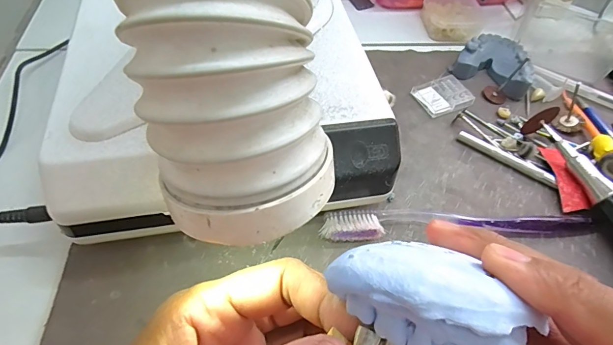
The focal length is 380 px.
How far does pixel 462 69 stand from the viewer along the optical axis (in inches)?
13.54

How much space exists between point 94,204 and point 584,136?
36.2cm

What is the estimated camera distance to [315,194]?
126mm

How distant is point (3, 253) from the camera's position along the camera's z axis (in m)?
0.235

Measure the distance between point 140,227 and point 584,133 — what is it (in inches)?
13.57

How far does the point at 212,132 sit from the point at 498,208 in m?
0.236

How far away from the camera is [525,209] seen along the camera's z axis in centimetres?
27.2

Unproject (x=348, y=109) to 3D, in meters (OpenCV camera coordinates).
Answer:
(0.024, -0.037, 0.224)

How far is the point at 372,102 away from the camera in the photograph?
229mm

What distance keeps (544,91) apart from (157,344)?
360 mm

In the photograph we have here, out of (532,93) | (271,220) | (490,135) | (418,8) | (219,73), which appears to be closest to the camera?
(219,73)

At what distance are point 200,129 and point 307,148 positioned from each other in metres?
0.036

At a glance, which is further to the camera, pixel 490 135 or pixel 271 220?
pixel 490 135

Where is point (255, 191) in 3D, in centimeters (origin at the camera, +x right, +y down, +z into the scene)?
(-1.5, 0.6, 11.5)

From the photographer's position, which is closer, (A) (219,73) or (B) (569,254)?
(A) (219,73)

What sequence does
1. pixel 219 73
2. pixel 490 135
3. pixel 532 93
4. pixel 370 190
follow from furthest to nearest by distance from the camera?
pixel 532 93 > pixel 490 135 > pixel 370 190 > pixel 219 73

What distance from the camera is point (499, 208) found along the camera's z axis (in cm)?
27.1

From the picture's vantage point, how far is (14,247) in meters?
0.238

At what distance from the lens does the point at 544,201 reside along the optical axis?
276 millimetres

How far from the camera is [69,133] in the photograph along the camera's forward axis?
0.201 metres

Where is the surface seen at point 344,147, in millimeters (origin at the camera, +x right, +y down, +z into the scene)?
(22, -14, 215)

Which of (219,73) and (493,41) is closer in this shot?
(219,73)

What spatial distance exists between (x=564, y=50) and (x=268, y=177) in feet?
1.301
